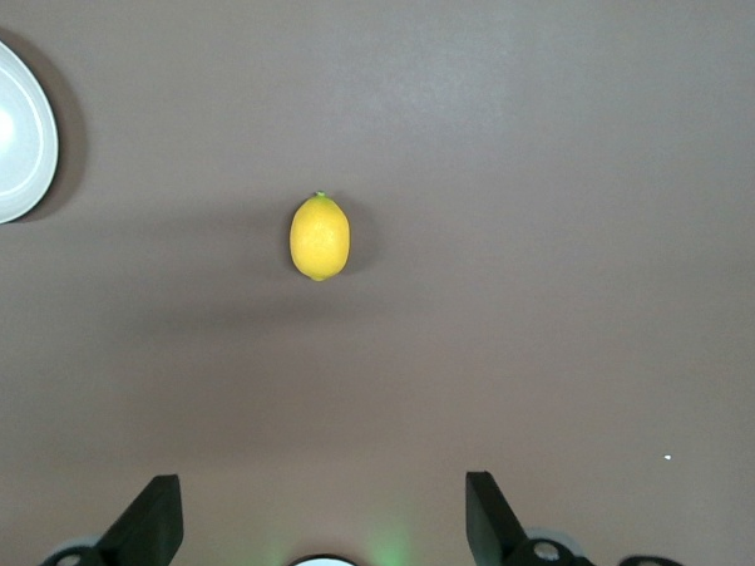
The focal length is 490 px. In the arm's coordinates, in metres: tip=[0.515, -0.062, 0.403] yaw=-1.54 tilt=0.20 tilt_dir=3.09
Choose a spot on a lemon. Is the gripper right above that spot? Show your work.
Lemon: pixel (319, 237)
Going straight down, the gripper lands at: (347, 255)
Offset right in the picture ≈ -0.027 m
Offset up in the picture ≈ 0.021 m
Picture right, in the arm's axes = (cos(yaw), sin(yaw)) = (cos(-1.54), sin(-1.54)) = (0.031, -1.000)
Picture up, in the arm's axes = (-sin(yaw), cos(yaw)) = (1.000, 0.031)
Move = offset right · picture right + offset up · picture up = -0.027 · (0.031, -1.000) + 0.021 · (1.000, 0.031) = (0.020, 0.028) m
New position = tip + move = (0.515, -0.062) + (0.020, 0.028) = (0.535, -0.034) m
Length of the move = √(0.020² + 0.028²) = 0.034 m
Lined up (within 0.02 m)? 0.034 ≥ 0.02, so no
